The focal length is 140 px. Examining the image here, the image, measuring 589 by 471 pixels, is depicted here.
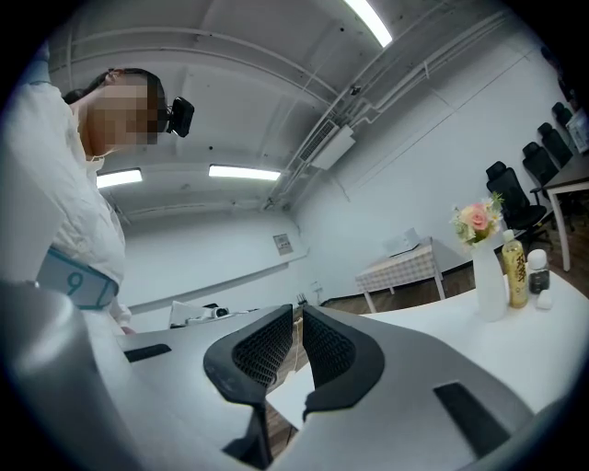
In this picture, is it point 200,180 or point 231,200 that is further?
point 231,200

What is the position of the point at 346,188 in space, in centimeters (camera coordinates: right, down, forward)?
(104.0, -100.0, 274.4)

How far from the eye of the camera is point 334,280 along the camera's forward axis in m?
3.24

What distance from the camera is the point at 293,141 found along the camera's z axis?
96.75 inches

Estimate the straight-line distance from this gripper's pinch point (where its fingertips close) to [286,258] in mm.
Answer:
3366

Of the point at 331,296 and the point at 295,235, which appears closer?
the point at 331,296

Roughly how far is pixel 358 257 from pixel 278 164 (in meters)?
2.64

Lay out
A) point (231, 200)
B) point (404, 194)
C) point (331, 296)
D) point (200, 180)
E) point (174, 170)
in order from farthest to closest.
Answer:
point (331, 296), point (231, 200), point (200, 180), point (404, 194), point (174, 170)

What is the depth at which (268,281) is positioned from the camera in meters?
2.97

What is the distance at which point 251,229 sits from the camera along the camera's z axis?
3.24 metres

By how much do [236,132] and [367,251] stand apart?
317.2 cm

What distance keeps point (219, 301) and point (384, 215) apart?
3.43 meters

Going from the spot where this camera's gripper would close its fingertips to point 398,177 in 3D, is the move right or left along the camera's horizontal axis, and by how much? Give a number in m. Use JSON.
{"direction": "right", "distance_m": 1.747}

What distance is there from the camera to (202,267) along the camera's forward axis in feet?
7.68

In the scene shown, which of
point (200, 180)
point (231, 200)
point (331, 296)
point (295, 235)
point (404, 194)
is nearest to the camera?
point (404, 194)

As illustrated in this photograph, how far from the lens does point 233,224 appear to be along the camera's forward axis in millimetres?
3036

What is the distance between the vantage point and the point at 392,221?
85.02 inches

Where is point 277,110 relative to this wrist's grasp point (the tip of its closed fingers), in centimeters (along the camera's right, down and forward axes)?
(-30.4, -206.0, 167.4)

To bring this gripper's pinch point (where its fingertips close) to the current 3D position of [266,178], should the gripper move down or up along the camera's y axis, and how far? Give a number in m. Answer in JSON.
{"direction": "up", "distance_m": 1.063}

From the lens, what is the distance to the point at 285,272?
129.03 inches

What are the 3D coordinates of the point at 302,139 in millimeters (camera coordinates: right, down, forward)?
(110, -1955, 2492)

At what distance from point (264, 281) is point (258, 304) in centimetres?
49.0

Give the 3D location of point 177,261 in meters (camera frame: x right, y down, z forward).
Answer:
(-2.234, 0.486, 2.108)

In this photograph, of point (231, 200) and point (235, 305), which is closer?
point (235, 305)

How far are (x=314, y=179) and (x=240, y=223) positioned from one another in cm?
207.8

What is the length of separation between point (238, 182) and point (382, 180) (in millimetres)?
2860

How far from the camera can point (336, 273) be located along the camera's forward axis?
318.1cm
